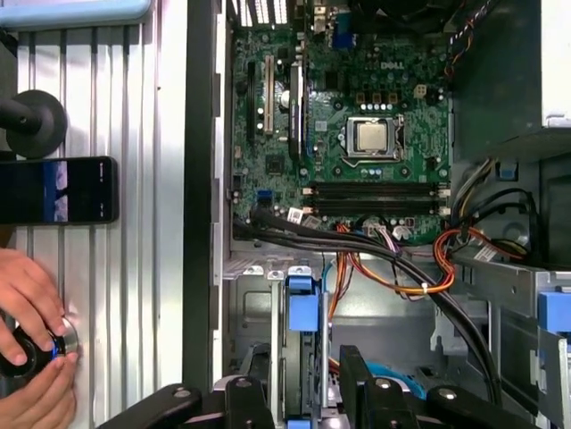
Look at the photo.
What's the distance from my viewpoint to the phone at <58, 189>? Report lengths in mm.
Answer:
The camera is 415 mm from the phone at <58, 189>.
What's the distance from my viewpoint to pixel <177, 298>? Report lengths in mm.
Answer:
The camera is 421 mm from pixel <177, 298>.
What's the distance from my viewpoint to pixel <249, 411>? Report lengths in mm.
Answer:
The camera is 93 mm from pixel <249, 411>.
What's the distance from my viewpoint to pixel <442, 374>? Report lengths in mm.
Answer:
The camera is 400 mm from pixel <442, 374>.
What's the distance from my viewpoint to pixel <237, 246>? Report lengths in mm.
Answer:
The camera is 410 mm from pixel <237, 246>.
What's the distance from my viewpoint to pixel <489, 180>? Report lengths in mm.
Answer:
The camera is 402 mm from pixel <489, 180>.
how far apart the phone at <58, 189> and pixel <489, 180>
Report lengths in mm.
Answer:
Around 504 mm, point to point.
